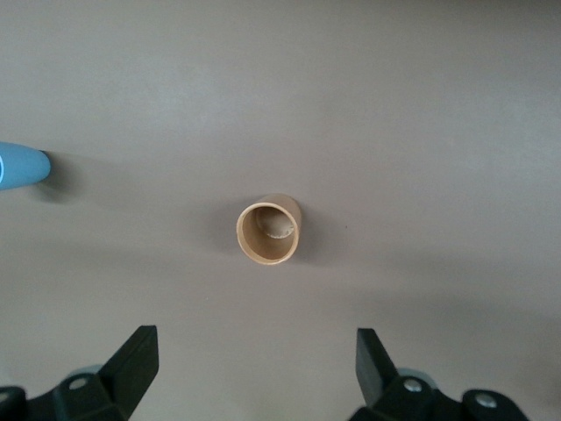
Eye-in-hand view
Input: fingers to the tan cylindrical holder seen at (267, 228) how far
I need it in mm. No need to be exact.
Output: approx. 384 millimeters
